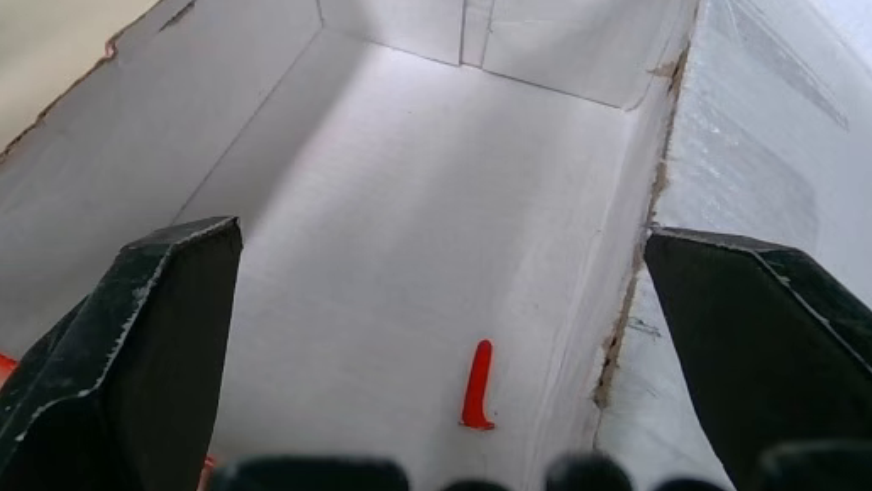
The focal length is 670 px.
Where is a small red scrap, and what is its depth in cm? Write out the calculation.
Position in the image: (478, 388)
Opposite edges: (477, 346), (477, 429)
Span in pixels = 429 − 346 = 83 px
Physical span ≈ 2.6 cm
Distance = focal length × physical span / span in pixels = 670 × 2.6 / 83 = 21.0 cm
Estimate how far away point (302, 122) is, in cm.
27.2
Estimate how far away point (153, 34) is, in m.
0.218
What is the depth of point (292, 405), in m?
0.203
